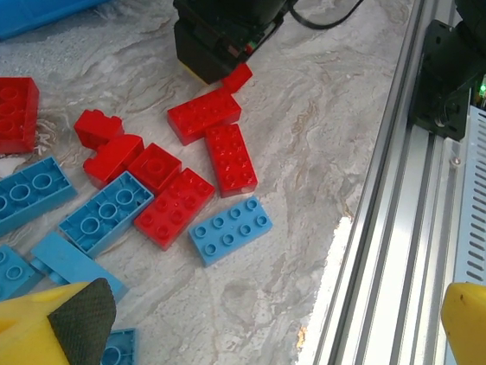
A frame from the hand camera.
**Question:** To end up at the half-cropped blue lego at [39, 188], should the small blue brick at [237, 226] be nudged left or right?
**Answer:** left

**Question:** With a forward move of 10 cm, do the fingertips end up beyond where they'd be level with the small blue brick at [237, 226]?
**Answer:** no

